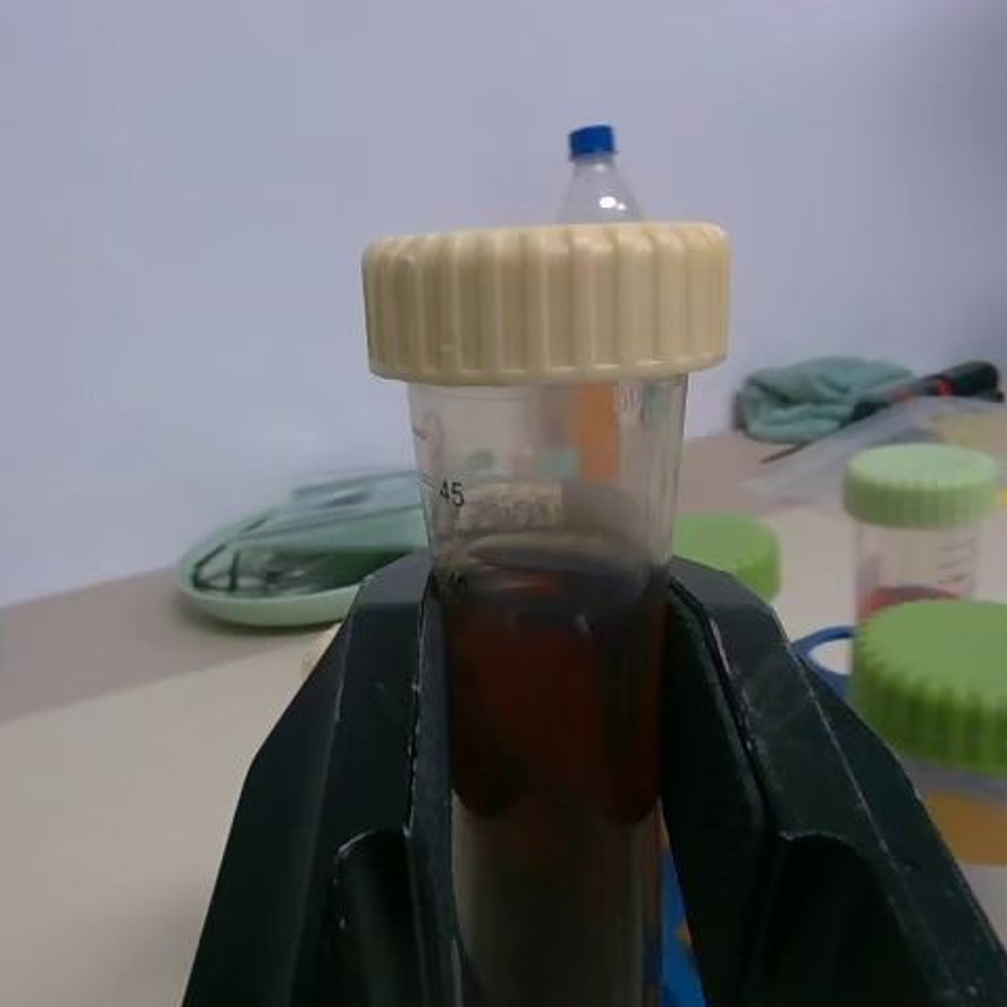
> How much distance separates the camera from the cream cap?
2.6in.
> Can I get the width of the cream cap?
0.5in.
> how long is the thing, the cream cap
1.3in.
